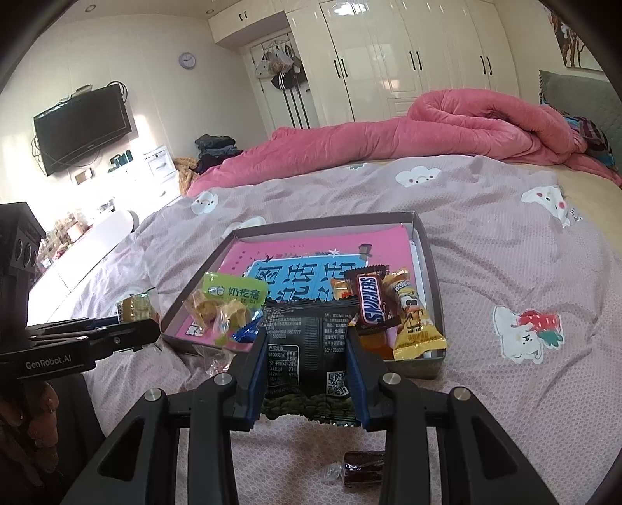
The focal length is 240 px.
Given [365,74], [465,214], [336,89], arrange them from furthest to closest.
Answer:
[336,89] > [365,74] > [465,214]

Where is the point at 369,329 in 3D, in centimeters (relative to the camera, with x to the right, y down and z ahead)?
(4.5, 4.3, 17.1)

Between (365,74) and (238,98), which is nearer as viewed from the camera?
(365,74)

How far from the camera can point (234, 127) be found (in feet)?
8.071

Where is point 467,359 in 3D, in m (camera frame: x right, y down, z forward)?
(0.130, 0.072, 0.154)

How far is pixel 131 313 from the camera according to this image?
150 mm

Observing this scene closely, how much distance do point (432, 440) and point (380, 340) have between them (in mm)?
90

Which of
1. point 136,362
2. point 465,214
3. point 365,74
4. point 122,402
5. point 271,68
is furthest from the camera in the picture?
point 271,68

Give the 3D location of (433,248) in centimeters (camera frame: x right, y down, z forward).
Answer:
(15.8, -2.9, 27.2)

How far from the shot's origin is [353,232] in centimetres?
34.2

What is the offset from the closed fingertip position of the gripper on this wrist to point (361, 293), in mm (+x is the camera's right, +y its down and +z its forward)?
(43, -19, 65)

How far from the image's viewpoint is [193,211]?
0.609 metres

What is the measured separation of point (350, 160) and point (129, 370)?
29.99 inches

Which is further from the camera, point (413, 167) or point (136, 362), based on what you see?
point (413, 167)

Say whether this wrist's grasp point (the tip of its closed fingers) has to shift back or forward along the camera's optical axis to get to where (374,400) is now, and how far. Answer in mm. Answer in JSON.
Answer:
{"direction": "back", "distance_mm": 59}

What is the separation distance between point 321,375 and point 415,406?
0.050 m

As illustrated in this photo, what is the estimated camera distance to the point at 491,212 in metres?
0.272

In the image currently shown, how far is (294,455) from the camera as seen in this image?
13.8 centimetres

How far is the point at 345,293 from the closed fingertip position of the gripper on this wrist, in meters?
0.104

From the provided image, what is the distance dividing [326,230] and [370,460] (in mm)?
304

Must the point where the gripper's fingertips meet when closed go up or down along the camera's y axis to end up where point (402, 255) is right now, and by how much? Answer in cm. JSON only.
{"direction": "up", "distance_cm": 5.6}

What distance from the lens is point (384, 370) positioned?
85 mm

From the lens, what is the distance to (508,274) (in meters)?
0.199

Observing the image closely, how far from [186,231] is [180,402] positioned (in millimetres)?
545

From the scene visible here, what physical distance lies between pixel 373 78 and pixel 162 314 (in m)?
2.674

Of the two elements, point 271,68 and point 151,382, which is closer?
point 151,382

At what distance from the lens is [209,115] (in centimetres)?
205.9
